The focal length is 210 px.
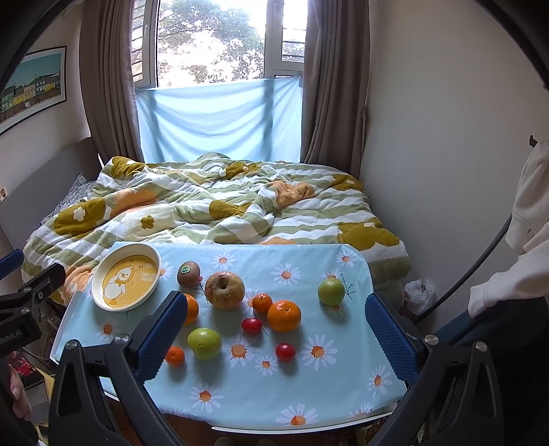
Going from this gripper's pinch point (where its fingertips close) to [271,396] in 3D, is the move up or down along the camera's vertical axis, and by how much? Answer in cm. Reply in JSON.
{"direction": "down", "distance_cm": 21.4}

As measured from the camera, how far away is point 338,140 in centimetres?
137.2

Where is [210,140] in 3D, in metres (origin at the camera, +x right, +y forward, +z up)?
(-0.504, 1.480, 0.736)

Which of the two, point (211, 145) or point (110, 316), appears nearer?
point (110, 316)

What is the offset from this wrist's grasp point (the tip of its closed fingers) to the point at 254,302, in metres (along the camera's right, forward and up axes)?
(-0.039, 0.240, -0.087)

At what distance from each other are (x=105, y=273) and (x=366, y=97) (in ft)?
5.323

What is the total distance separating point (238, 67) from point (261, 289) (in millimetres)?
1545

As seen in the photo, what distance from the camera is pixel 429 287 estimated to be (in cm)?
66.9

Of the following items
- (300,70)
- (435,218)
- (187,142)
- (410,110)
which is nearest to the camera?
(435,218)

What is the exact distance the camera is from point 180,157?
1.536m

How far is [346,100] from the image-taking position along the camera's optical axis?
1.166 m

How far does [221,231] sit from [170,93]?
1.317 metres

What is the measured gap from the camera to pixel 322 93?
1132 millimetres

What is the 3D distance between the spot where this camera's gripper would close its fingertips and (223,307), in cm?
25.5

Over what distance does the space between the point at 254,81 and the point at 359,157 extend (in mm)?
939

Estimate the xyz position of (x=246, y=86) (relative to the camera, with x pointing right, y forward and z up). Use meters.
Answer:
(-0.206, 1.241, 1.072)

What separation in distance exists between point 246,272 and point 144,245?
267 millimetres

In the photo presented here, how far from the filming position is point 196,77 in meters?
1.172

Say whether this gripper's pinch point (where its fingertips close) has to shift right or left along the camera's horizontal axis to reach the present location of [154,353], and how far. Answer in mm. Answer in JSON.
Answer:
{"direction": "left", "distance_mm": 53}

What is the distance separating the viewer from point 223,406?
9.28 inches

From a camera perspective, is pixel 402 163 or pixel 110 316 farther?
pixel 402 163

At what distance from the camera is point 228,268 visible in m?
0.459

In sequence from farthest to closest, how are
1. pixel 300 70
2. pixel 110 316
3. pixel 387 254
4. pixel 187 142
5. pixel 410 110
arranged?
1. pixel 187 142
2. pixel 300 70
3. pixel 410 110
4. pixel 387 254
5. pixel 110 316

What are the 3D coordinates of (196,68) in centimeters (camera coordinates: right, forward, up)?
(-58.2, 112.3, 123.6)

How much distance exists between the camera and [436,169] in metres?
0.634

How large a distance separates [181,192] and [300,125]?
102.8 centimetres

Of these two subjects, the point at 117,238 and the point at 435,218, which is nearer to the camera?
the point at 435,218
